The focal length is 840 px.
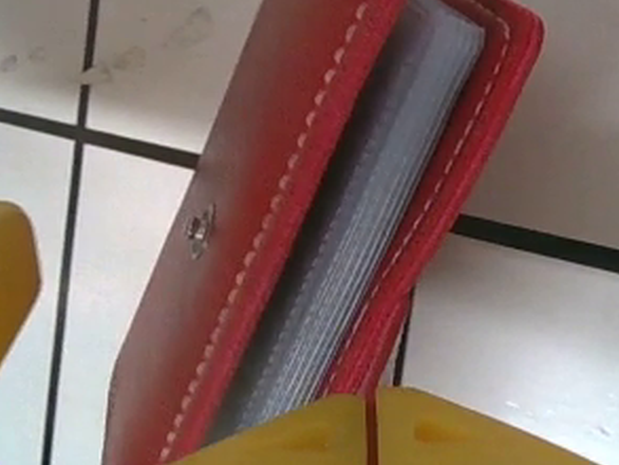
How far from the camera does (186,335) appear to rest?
0.128m

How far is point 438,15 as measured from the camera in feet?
0.331

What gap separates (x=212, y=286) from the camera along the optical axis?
0.404ft

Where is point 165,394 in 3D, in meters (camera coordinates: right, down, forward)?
(-0.021, 0.024, 0.130)

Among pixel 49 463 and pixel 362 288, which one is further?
pixel 49 463

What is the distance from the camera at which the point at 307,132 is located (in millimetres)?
103

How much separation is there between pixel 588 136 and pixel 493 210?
0.87 inches

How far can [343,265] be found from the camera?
0.368 ft

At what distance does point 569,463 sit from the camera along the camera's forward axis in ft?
0.245

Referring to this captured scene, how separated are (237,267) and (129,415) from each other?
0.051 m

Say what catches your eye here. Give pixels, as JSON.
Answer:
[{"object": "small red folding card holder", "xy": [313, 189]}]

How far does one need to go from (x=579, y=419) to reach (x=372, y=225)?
6.1cm

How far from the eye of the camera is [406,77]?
103 millimetres

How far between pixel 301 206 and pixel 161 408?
0.044 m

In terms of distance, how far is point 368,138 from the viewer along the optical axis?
10.7cm

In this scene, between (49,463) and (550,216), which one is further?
(49,463)

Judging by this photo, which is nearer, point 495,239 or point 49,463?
point 495,239

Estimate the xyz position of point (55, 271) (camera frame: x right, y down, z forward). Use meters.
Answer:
(-0.067, 0.010, 0.226)
